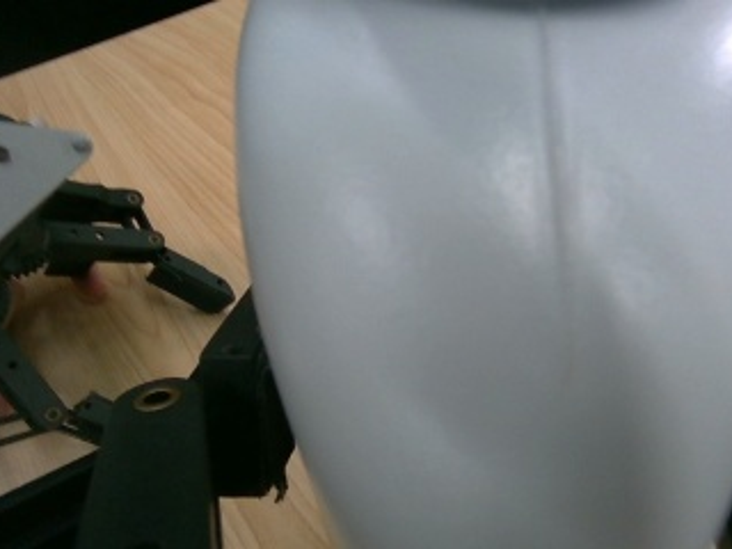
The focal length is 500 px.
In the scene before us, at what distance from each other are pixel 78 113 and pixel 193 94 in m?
0.09

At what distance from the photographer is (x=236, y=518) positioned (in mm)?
211

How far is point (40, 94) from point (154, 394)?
423 millimetres

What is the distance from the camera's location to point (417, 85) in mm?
56

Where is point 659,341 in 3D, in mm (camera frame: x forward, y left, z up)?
(52, -32, -7)

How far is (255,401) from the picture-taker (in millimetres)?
77

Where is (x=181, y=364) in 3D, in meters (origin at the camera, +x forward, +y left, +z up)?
(0.255, 0.092, -0.045)

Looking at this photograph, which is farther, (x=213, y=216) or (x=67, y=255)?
(x=213, y=216)

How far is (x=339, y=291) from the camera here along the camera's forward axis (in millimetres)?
56

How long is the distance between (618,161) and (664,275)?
0.01 m

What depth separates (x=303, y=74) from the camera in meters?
0.06

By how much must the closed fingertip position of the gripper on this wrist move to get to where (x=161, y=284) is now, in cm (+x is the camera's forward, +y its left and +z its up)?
(14.3, 11.8, 0.1)

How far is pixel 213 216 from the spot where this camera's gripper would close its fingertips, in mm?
234

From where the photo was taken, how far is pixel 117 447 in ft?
0.21

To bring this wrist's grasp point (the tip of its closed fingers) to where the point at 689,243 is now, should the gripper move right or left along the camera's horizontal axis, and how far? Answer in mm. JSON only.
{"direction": "right", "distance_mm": 20}

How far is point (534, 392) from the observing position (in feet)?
0.17

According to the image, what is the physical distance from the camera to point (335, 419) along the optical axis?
61 millimetres

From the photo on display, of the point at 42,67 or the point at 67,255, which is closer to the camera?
the point at 67,255

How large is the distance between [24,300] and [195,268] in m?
0.11

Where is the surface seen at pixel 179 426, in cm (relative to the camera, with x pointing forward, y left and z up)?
(6.8, 2.5, -2.0)

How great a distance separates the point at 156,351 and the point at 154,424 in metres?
0.21

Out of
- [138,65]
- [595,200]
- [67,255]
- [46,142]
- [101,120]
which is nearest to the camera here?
[595,200]

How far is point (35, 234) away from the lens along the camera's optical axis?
209 millimetres

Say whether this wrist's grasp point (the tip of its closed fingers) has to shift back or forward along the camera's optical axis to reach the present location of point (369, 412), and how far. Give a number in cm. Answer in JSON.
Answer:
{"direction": "back", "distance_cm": 5.4}

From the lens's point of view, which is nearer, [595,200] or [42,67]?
[595,200]

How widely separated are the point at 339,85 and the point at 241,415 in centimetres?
5.0

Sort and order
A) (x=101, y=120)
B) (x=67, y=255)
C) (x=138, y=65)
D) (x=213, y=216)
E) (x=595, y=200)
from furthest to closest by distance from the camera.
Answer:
1. (x=138, y=65)
2. (x=101, y=120)
3. (x=213, y=216)
4. (x=67, y=255)
5. (x=595, y=200)
